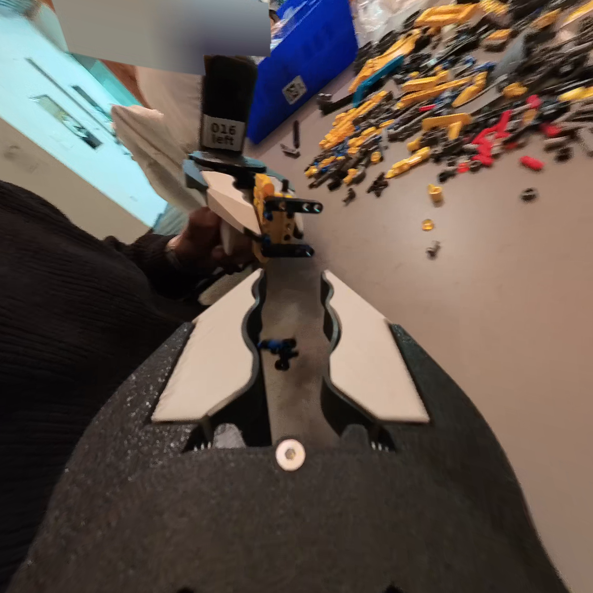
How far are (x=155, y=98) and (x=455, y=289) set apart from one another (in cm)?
125.8

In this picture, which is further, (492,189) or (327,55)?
(327,55)

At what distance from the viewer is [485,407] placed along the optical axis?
118 mm

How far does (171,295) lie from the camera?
352 mm

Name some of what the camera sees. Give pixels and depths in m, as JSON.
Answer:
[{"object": "blue bin", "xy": [302, 64], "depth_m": 0.468}]

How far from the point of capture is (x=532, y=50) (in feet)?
0.71

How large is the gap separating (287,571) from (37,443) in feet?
0.66

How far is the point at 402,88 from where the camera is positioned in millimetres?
293

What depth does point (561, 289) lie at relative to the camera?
125 mm

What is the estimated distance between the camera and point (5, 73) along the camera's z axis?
3.04m

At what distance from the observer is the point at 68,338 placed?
17.6cm

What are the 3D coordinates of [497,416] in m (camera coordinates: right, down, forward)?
(0.092, 0.055, 0.114)

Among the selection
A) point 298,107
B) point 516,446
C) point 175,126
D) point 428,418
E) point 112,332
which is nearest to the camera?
point 428,418

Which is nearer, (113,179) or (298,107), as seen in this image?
(298,107)

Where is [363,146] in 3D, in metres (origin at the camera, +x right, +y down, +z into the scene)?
(0.078, -0.173, 0.288)

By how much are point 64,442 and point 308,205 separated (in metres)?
0.22

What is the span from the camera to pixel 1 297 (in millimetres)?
159

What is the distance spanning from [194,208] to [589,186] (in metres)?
1.18
